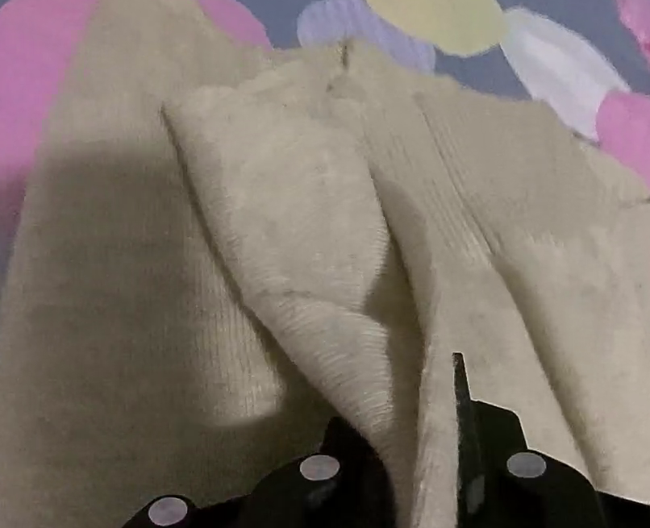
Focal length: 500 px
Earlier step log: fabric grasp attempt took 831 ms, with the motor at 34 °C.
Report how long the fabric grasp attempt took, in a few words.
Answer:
831 ms
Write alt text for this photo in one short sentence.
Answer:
A black gripper reaches toward a beige knitted garment lying on a colorful patterned cloth.
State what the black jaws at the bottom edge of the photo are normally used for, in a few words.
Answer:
gripping objects
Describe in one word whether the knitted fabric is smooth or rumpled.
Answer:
rumpled
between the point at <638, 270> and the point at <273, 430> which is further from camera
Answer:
the point at <638, 270>
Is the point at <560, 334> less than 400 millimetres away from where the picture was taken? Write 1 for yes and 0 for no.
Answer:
1
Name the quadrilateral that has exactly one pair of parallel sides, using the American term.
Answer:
a trapezoid
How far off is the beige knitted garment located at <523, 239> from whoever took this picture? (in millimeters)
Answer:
about 187 millimetres
